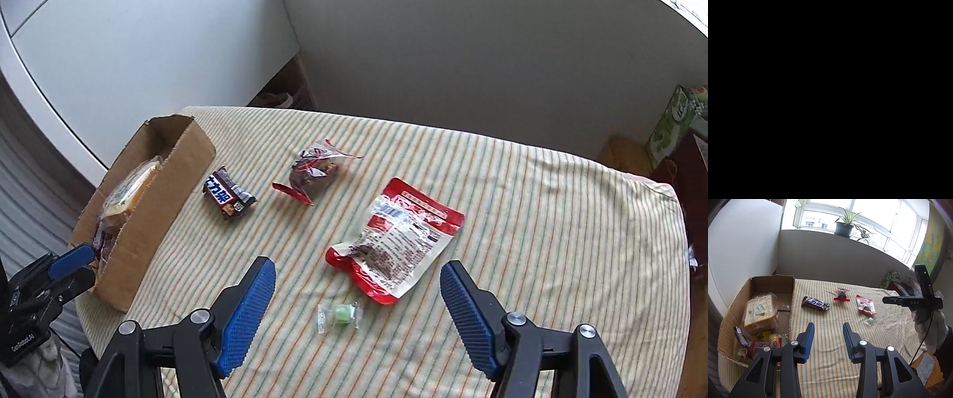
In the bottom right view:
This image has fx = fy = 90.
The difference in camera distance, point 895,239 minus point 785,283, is ninety-four centimetres.
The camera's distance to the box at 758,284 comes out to twenty-six centimetres.
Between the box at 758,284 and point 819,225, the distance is one hundred thirty-eight centimetres.
